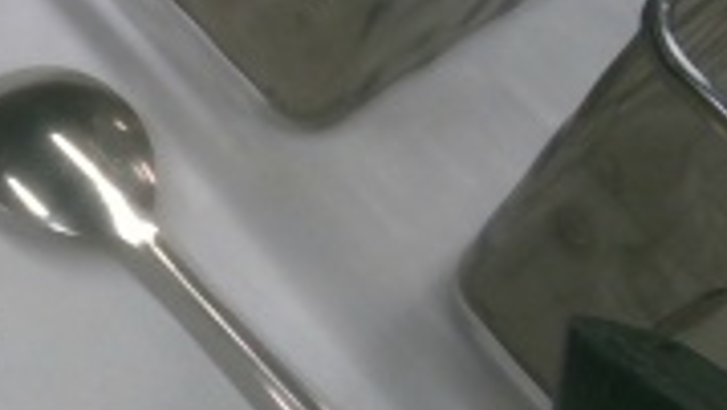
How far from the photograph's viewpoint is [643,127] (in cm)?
12.8

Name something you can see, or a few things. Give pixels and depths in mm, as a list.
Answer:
- polished steel spoon [241, 351]: 171 mm

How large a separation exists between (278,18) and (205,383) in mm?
72

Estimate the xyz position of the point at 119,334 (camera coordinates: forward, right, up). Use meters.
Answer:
(0.166, -0.047, -0.025)

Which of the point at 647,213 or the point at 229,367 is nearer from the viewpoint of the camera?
the point at 647,213

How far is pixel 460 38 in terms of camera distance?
218 millimetres

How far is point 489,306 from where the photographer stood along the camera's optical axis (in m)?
0.18

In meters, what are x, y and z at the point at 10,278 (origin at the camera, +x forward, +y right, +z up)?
(0.166, -0.070, -0.014)

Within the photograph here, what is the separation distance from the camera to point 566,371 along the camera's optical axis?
0.10 meters

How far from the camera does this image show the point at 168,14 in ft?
0.68

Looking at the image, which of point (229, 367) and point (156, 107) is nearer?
point (229, 367)

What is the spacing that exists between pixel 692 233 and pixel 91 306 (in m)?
0.10

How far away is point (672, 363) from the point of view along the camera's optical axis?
0.296ft

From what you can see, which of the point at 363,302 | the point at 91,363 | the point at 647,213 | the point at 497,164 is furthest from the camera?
the point at 497,164

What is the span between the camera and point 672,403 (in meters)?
0.08

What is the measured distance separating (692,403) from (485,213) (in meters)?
0.12

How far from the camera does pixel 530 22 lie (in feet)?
0.75
